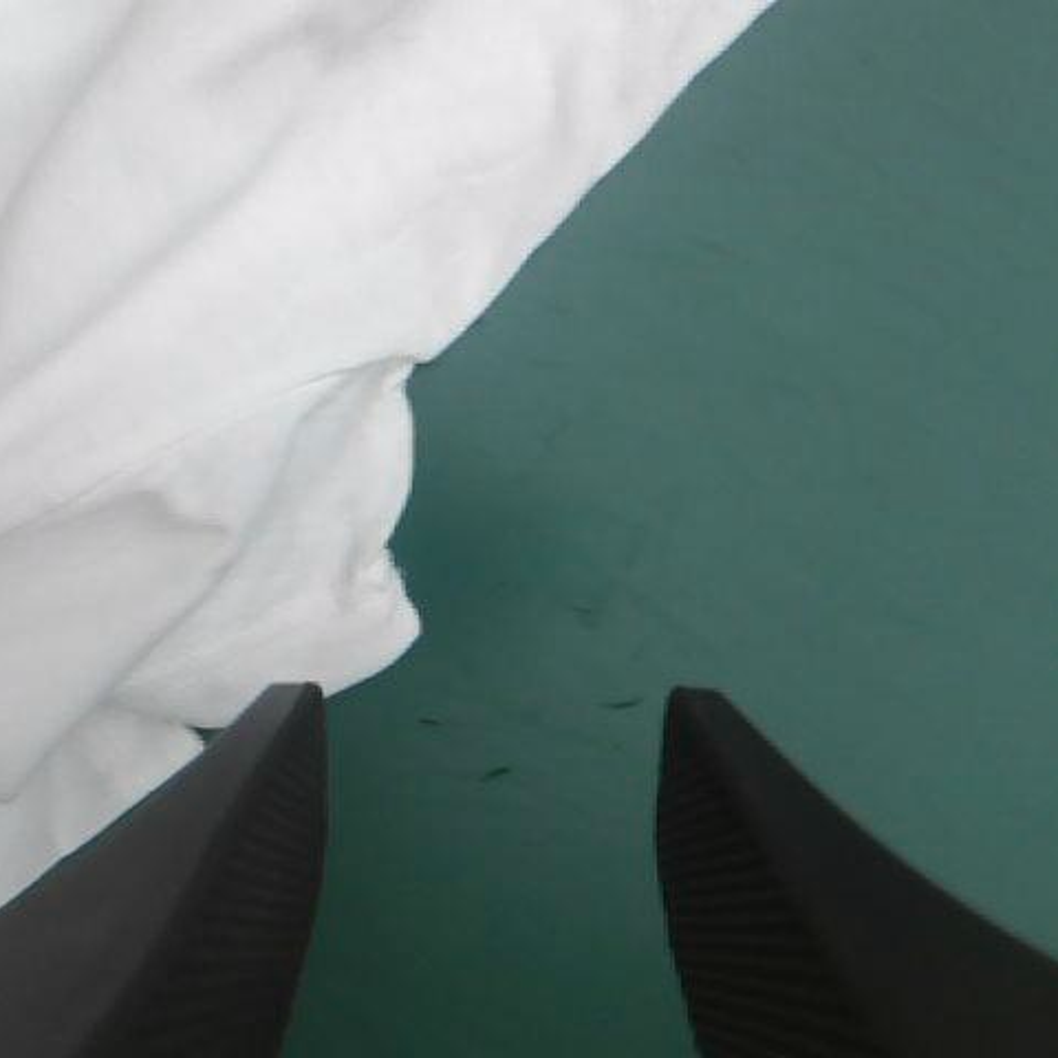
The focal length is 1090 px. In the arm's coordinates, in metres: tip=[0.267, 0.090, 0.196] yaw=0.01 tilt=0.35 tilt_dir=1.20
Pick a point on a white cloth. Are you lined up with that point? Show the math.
White cloth: at (124, 263)
Where the gripper would land: (417, 604)
Offset right in the image ≈ -0.059 m
Offset up in the image ≈ 0.069 m
Image right, in the arm's axes = (cos(yaw), sin(yaw)) = (cos(0.01), sin(0.01)) = (1.000, 0.010)
Image up, in the arm's axes = (-sin(yaw), cos(yaw)) = (-0.010, 1.000)
Move = offset right × image right + offset up × image up = -0.059 × (1.000, 0.010) + 0.069 × (-0.010, 1.000) = (-0.060, 0.068) m
Target = tip + move = (0.267, 0.090) + (-0.060, 0.068) = (0.207, 0.158) m
Length of the move = √((-0.060)² + 0.068²) = 0.091 m
Lined up (within 0.02 m)? 0.091 ≥ 0.02, so no
